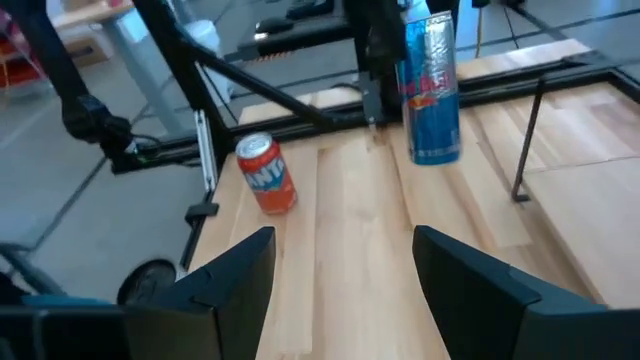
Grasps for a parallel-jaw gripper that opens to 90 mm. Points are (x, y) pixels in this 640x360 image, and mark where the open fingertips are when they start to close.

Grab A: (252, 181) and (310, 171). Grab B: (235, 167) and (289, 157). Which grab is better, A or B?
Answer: B

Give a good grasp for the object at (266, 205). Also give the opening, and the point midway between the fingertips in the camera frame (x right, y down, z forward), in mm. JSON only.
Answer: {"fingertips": [[235, 173], [287, 149]], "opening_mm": 85, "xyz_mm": [-84, -30, 481]}

